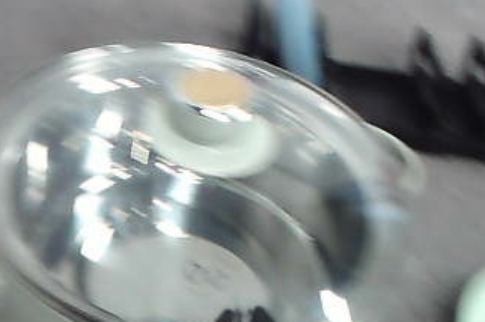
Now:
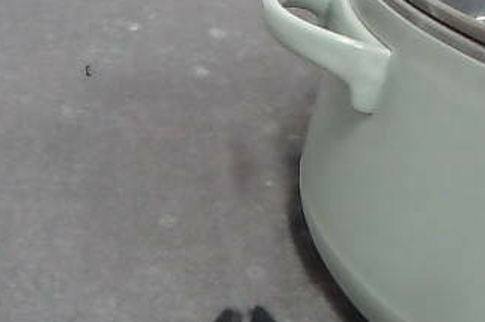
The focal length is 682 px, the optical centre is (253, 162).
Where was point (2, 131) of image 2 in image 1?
out of view
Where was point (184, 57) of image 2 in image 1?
out of view
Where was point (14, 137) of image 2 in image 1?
out of view
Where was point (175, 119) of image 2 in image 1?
out of view
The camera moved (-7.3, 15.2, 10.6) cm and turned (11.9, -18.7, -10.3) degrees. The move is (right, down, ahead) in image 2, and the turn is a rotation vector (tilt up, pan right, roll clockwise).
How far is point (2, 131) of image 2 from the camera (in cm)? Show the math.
Same point in image 1: out of view, so can't triangulate
Depth ≈ 38.3 cm
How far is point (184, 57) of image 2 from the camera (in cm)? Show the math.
Same point in image 1: out of view, so can't triangulate
Depth ≈ 50.1 cm
